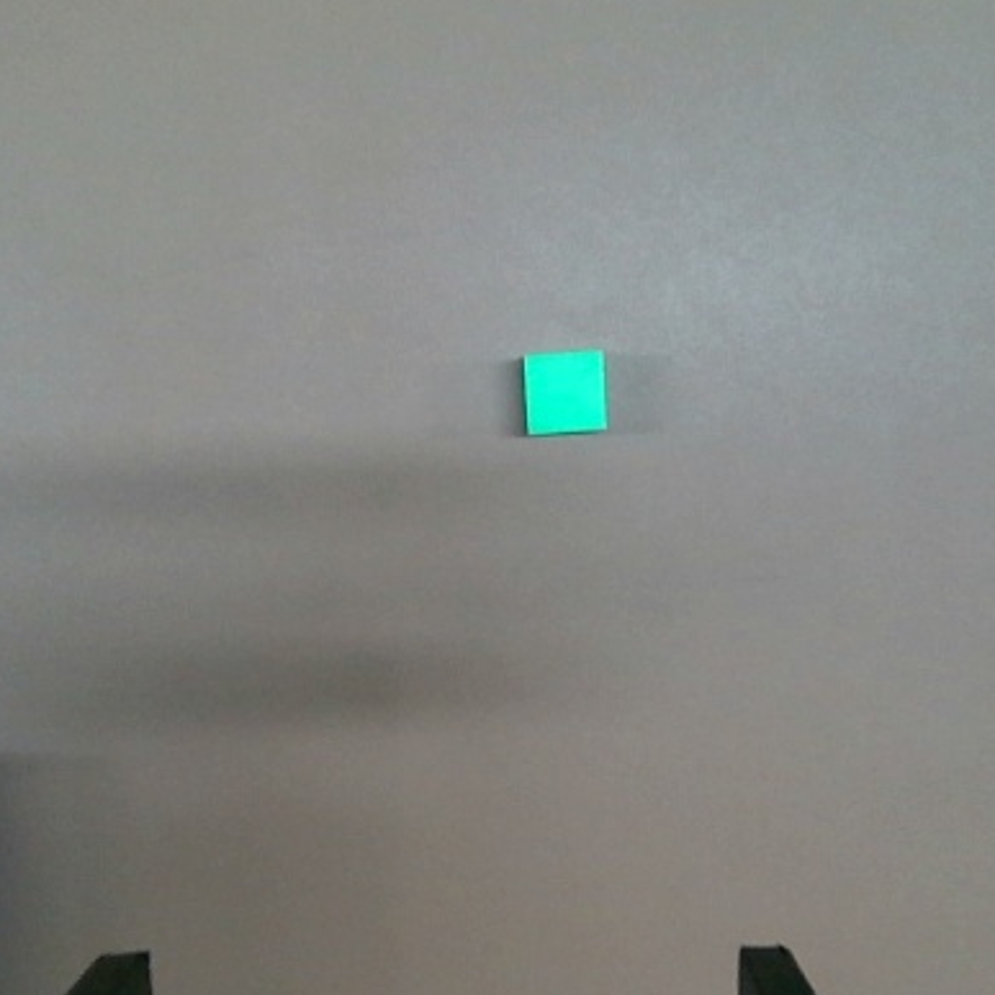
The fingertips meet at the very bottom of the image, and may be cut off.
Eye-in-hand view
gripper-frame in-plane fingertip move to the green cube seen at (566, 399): right by 0.037 m, up by 0.117 m
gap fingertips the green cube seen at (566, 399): 0.317 m
